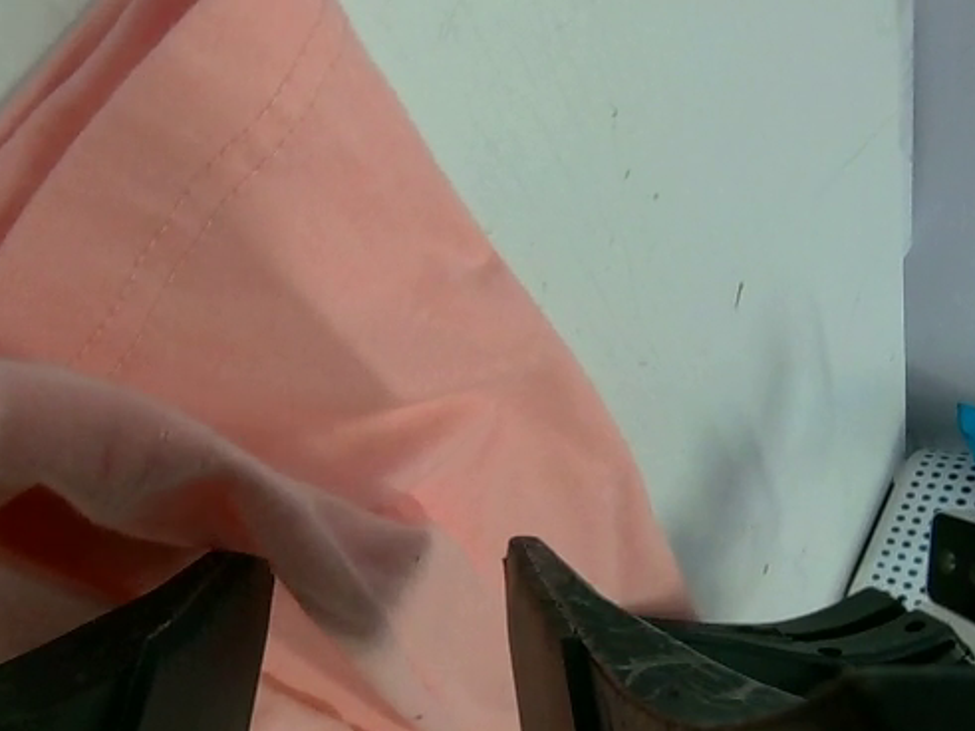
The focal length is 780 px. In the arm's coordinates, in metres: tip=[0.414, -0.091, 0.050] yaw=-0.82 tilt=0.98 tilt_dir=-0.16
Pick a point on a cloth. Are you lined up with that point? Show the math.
Cloth: at (197, 312)
Going straight down, the gripper lands at: (352, 538)
Offset right in the image ≈ -0.020 m
Offset up in the image ≈ 0.046 m
Image right, in the arm's axes = (cos(yaw), sin(yaw)) = (cos(-0.82), sin(-0.82)) = (0.682, -0.731)
Image up, in the arm's axes = (-sin(yaw), cos(yaw)) = (0.731, 0.682)
Move = offset right × image right + offset up × image up = -0.020 × (0.682, -0.731) + 0.046 × (0.731, 0.682) = (0.020, 0.046) m
Target = tip + move = (0.414, -0.091) + (0.020, 0.046) = (0.434, -0.045) m
Length of the move = √(0.020² + 0.046²) = 0.050 m
Lined up (within 0.02 m)? 0.050 ≥ 0.02, so no
